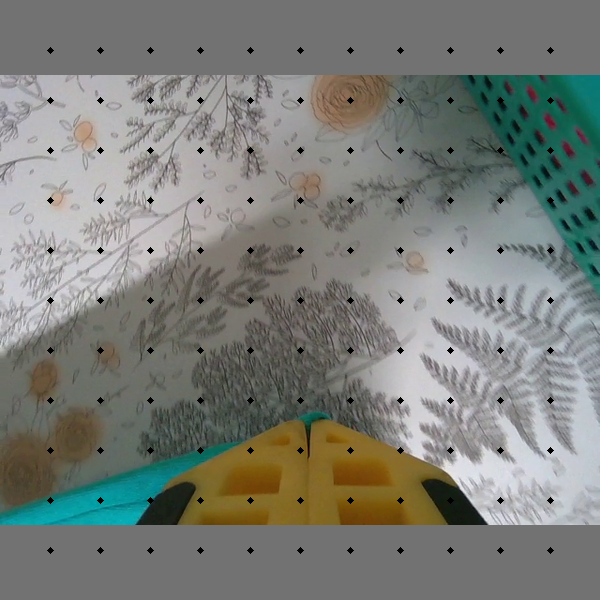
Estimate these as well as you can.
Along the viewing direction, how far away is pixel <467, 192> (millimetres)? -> 175
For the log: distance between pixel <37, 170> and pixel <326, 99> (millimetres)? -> 179
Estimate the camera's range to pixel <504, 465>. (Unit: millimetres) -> 166
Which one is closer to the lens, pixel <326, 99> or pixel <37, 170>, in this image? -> pixel <326, 99>
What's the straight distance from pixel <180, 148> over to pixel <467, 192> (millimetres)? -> 154
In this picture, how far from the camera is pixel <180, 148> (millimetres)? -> 204
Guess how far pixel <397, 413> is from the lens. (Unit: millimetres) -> 176
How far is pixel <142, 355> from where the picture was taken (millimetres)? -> 202
